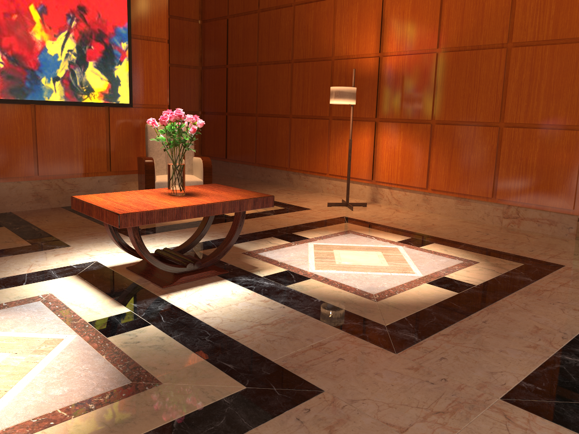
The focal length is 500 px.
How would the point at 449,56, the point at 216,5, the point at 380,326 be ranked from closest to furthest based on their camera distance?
the point at 380,326 → the point at 449,56 → the point at 216,5

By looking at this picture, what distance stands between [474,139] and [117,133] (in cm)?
407

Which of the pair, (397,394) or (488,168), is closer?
(397,394)

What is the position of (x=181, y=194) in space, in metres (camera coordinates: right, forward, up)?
(-0.74, 3.45, 0.02)

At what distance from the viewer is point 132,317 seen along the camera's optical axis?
2.72m

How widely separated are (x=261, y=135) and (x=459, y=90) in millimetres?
3425

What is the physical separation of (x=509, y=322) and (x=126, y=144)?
4703 millimetres

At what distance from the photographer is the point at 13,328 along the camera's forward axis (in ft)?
8.35

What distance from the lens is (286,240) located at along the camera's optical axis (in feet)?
14.7

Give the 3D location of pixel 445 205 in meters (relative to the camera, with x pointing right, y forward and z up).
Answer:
(1.81, 5.83, -0.10)

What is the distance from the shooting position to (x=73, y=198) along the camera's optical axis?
328 centimetres

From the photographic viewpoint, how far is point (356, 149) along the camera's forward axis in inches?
262

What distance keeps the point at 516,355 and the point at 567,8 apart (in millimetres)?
3689

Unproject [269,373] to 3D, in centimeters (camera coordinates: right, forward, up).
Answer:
(-9, 218, -77)

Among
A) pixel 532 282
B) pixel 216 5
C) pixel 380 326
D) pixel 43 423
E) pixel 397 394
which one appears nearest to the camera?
pixel 43 423

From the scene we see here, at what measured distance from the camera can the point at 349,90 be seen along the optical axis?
18.6 feet

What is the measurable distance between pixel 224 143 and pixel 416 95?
3.90 m

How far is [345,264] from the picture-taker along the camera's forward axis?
150 inches

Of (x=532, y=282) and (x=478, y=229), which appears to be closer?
(x=532, y=282)

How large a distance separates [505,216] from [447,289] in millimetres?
2378

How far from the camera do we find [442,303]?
10.1ft

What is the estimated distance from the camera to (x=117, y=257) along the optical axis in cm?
381

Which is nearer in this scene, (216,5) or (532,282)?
(532,282)
